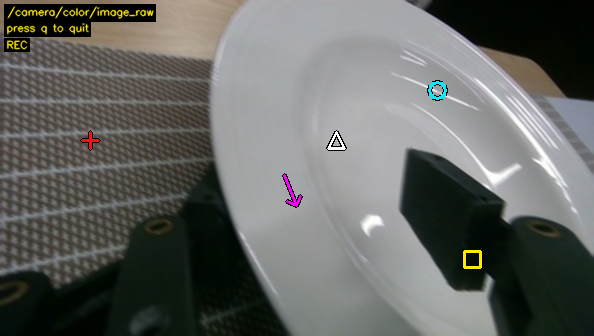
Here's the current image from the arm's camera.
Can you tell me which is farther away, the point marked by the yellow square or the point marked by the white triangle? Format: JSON {"value": "point marked by the white triangle"}
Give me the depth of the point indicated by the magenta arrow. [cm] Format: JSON {"value_cm": 8.2}
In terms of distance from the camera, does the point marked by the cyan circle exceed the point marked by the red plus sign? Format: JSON {"value": true}
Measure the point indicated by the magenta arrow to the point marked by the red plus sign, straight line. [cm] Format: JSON {"value_cm": 7.0}
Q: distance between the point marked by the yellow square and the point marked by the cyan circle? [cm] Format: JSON {"value_cm": 13.3}
